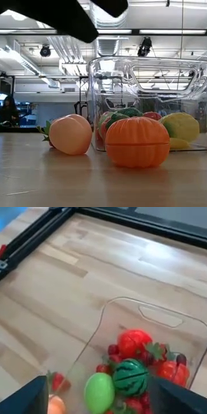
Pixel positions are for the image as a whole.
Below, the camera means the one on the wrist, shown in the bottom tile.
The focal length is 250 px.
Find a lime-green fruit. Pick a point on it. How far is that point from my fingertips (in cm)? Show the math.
Where the fingertips would meet: at (106, 387), depth ≈ 10.9 cm
Lime-green fruit: at (99, 392), depth ≈ 40.2 cm
Ahead = object depth − fingertip depth = 40.2 − 10.9 = 29.3 cm
Right of the fingertips ≈ 1.7 cm
Down from the fingertips ≈ 5.7 cm
Distance = √(ahead² + right² + down²) = √(29.3² + 1.7² + 5.7²) = 29.9 cm
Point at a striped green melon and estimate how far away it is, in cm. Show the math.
Location: (129, 376)
Opposite edges: (130, 358), (130, 396)
Apparent span = 396 − 358 = 38 px
True span ≈ 5.8 cm
Distance from the camera = focal length × true span ÷ apparent span = 250 × 5.8 ÷ 38 = 38.2 cm
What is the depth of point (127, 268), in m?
0.595
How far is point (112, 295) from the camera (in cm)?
56.1
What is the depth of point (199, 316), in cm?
48.5
